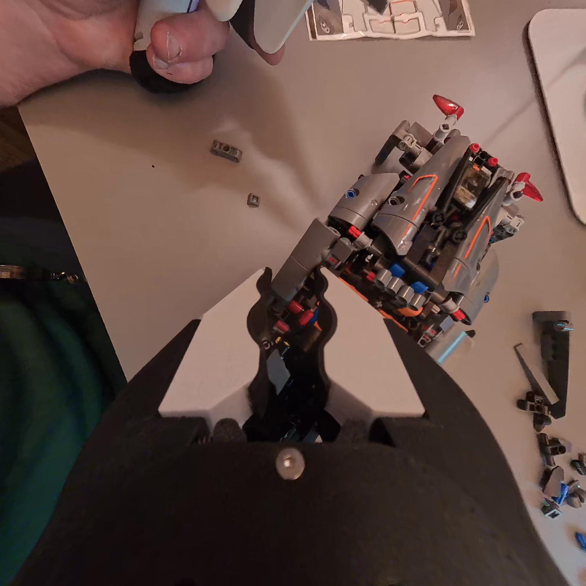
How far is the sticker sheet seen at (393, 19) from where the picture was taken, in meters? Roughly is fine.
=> About 0.23 meters.
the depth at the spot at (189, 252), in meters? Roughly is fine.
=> 0.19 meters from the camera.
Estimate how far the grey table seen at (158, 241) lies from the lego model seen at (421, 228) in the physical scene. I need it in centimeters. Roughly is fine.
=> Straight line: 18 centimeters.
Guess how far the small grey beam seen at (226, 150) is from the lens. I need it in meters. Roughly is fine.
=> 0.19 meters or so.
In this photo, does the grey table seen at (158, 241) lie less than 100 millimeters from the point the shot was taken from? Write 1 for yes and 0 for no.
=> 0
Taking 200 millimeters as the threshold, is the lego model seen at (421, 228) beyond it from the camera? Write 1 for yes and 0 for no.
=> 0
